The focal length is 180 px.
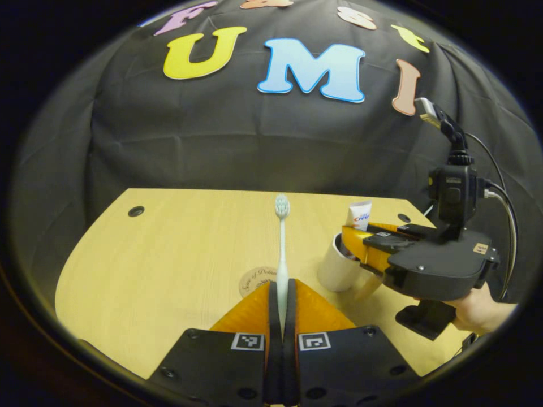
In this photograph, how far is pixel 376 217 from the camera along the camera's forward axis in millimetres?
555

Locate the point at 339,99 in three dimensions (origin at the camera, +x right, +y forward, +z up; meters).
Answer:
(0.252, 0.549, 0.457)

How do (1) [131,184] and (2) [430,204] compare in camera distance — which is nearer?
(1) [131,184]

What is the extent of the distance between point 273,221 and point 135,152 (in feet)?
2.313

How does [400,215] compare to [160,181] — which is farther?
[160,181]

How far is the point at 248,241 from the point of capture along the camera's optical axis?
428 millimetres

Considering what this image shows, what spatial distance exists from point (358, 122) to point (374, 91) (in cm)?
18.9

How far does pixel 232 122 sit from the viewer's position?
600 mm

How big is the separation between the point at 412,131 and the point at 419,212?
425mm

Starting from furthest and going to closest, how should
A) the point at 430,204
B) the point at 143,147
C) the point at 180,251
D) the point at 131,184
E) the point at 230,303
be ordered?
the point at 430,204 → the point at 131,184 → the point at 143,147 → the point at 180,251 → the point at 230,303

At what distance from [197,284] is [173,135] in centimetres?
62.3

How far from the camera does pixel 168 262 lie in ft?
1.100

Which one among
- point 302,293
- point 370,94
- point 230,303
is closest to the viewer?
point 302,293

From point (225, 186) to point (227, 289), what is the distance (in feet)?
1.716

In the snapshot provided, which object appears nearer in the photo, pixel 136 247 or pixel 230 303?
pixel 230 303

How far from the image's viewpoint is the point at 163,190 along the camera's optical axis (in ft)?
2.023

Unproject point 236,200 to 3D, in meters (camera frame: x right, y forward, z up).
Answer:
(-0.116, 0.598, 0.012)

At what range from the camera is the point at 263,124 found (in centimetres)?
61.1

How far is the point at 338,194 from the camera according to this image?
2.574 ft

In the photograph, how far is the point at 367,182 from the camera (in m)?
0.745

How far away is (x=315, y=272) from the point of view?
0.354 metres

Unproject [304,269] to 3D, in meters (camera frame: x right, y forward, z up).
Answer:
(0.068, 0.359, -0.160)

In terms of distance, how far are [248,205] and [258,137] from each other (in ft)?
0.968
